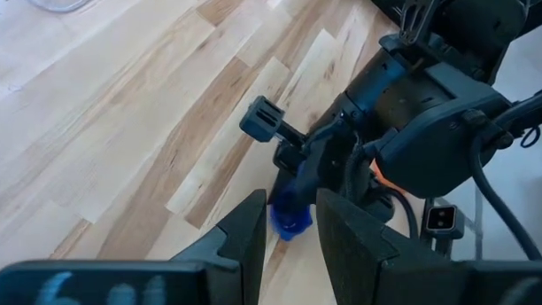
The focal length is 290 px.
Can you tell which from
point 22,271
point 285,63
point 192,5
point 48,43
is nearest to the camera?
point 22,271

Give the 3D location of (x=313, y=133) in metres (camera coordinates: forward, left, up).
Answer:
(0.276, -0.040, 0.018)

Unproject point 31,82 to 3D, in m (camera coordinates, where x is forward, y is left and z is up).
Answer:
(0.278, 0.237, 0.069)

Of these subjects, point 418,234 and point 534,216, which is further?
point 534,216

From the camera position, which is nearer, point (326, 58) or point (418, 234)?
point (418, 234)

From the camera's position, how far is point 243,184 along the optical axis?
35.1cm

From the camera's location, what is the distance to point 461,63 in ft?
0.667

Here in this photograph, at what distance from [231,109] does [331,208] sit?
0.308 m

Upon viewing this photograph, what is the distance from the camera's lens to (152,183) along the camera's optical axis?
11.85 inches

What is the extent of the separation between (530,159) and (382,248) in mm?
4136

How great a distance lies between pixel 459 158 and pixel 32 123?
0.356m

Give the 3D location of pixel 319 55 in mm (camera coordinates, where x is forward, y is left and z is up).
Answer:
(502, -84, 170)

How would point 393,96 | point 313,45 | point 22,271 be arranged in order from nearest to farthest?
point 22,271, point 393,96, point 313,45

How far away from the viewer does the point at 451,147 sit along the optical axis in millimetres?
173

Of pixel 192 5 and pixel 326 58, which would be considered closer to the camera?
pixel 192 5

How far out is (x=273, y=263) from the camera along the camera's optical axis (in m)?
0.335

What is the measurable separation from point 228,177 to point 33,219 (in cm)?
18.7

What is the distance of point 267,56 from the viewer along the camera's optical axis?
0.443 m

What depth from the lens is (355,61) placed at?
1.793 ft

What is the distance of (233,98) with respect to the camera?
385 millimetres

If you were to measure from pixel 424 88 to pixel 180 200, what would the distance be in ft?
0.823

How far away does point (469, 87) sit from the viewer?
0.558ft

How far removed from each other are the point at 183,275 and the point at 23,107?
0.329 m
